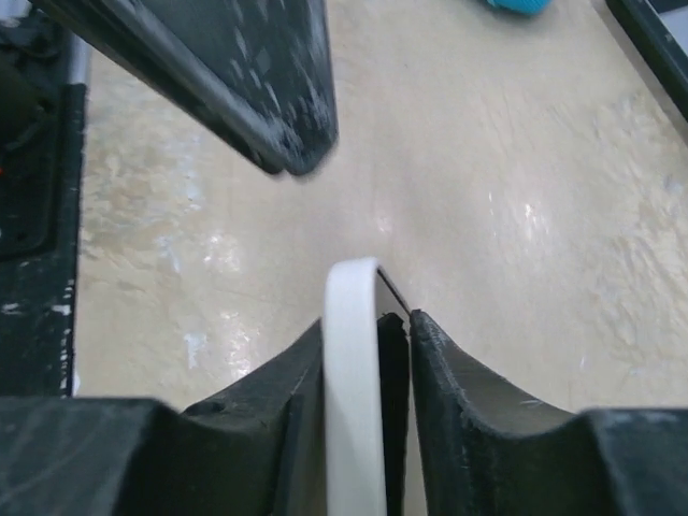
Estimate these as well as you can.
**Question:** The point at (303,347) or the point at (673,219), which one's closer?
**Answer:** point at (303,347)

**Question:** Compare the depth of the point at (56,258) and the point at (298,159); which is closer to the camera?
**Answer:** point at (298,159)

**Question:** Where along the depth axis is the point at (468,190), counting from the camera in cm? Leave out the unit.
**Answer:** 27.2

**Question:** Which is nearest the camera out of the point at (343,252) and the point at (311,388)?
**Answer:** point at (311,388)

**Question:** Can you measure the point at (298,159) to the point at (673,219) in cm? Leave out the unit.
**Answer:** 24.5

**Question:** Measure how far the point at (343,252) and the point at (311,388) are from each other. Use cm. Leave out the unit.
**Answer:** 18.3

